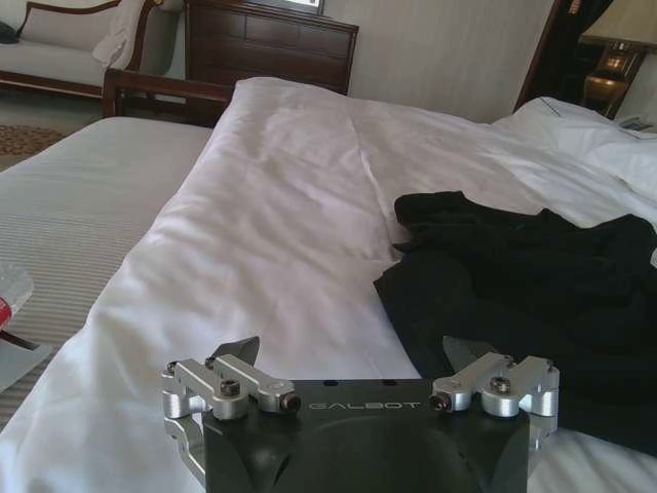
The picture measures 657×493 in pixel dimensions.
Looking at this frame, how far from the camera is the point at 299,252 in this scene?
0.46m

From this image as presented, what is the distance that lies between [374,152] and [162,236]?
1.692 ft

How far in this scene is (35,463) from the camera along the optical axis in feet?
0.72

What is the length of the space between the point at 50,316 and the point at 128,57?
2.52m

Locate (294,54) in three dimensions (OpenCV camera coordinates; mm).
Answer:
(-251, -1373, 2802)

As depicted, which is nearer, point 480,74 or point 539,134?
point 539,134

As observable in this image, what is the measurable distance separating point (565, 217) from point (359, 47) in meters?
2.97

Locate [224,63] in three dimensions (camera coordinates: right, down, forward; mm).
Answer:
(-733, -1310, 2788)

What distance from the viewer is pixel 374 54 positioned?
10.763ft

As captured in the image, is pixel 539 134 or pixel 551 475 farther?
pixel 539 134

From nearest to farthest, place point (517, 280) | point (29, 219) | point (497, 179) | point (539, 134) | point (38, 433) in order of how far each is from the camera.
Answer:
1. point (38, 433)
2. point (517, 280)
3. point (29, 219)
4. point (497, 179)
5. point (539, 134)

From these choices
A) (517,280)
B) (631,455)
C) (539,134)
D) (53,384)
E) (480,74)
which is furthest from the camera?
(480,74)

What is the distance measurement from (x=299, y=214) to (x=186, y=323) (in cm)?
26.5

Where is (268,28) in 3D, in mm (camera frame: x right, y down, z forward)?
(-416, -1511, 2711)

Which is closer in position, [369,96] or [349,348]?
[349,348]

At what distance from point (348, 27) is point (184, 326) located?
9.570 ft

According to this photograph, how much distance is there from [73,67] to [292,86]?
194.6cm

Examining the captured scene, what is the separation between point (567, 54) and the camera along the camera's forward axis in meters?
3.19

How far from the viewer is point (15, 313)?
1.751 feet

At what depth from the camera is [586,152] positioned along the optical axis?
3.911 feet

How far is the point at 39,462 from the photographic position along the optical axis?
21.9 cm

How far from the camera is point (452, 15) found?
125.36 inches

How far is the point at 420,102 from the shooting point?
11.455 ft
